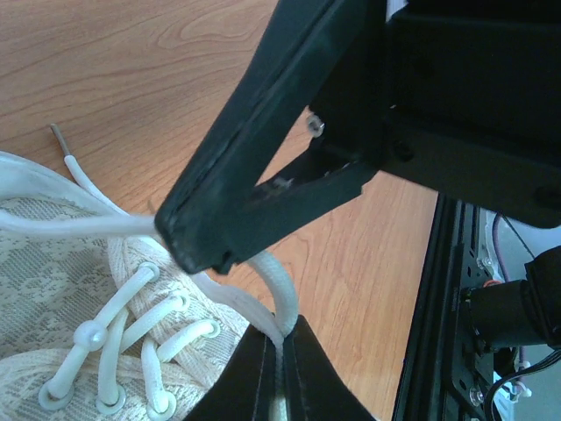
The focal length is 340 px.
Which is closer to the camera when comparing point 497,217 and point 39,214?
point 39,214

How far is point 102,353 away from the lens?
0.361ft

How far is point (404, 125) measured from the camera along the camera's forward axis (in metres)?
0.099

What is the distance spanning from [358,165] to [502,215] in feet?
0.140

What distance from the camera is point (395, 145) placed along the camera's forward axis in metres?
0.105

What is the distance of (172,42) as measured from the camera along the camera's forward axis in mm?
262

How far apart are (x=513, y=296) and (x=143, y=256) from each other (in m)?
0.347

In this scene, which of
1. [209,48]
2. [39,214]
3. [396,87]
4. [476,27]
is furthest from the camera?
[209,48]

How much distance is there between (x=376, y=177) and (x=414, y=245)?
85 millimetres

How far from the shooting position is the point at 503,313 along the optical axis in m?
0.329

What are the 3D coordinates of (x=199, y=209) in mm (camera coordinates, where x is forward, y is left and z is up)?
(54, 12, 1)

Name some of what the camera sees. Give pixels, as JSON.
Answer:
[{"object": "white lace", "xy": [273, 279]}]

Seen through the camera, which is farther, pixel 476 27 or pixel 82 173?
pixel 82 173

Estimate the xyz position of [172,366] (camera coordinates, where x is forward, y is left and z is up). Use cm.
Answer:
(12.3, 3.8, -5.6)

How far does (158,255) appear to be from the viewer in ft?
0.459

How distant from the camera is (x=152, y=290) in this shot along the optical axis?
0.429 feet

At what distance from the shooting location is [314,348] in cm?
7.2

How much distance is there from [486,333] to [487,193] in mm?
315
